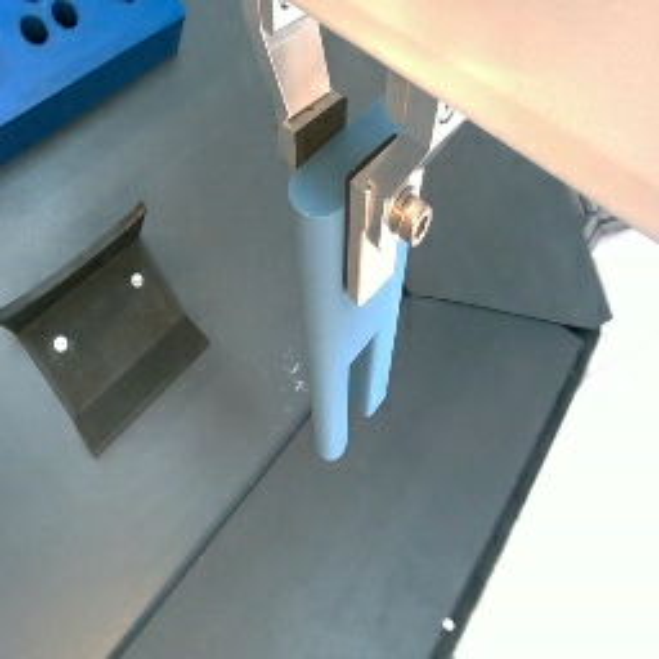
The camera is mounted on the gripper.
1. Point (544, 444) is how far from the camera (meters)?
0.428 meters.
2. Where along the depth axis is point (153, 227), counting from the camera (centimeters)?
39.6 centimeters.
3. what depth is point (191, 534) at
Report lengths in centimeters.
39.3 centimeters.
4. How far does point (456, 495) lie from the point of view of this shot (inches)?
15.9 inches.
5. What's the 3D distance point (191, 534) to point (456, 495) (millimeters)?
265 millimeters.
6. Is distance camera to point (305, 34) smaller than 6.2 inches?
Yep.
